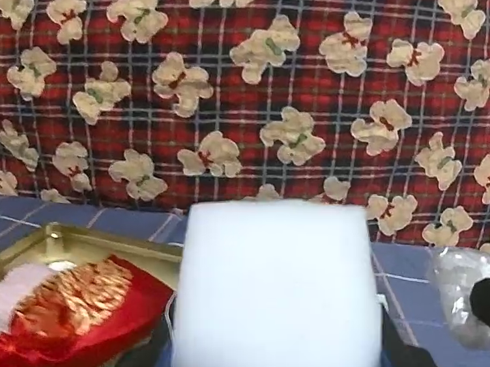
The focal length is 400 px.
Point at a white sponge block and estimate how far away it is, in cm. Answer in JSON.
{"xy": [277, 308], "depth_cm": 9.9}
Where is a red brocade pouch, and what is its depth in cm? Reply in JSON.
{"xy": [92, 312], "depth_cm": 15.5}
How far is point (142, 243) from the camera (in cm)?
32.9
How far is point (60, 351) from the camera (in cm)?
14.2
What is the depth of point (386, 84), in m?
0.449
